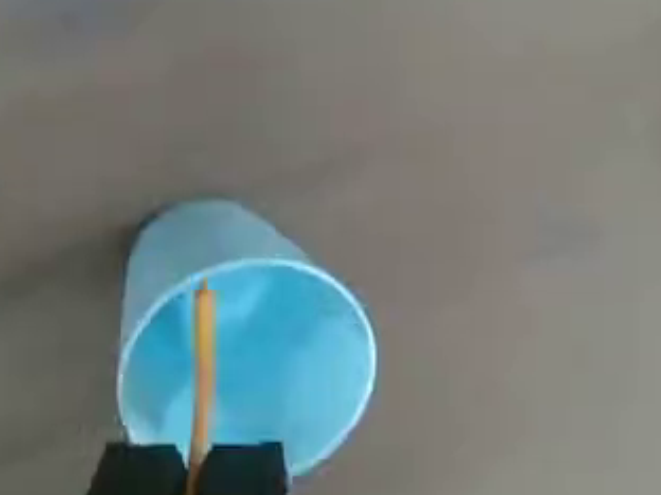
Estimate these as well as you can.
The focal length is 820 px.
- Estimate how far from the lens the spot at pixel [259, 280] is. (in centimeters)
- 31.0 cm, roughly.
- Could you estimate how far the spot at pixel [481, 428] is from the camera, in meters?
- Around 0.382 m.
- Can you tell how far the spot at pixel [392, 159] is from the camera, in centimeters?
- Somewhere near 31.8 cm.
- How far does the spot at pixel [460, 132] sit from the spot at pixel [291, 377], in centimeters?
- My estimate is 11.7 cm.
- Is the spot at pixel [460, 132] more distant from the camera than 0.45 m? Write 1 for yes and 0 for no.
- 0
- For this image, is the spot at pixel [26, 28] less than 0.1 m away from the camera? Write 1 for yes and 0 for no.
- 0
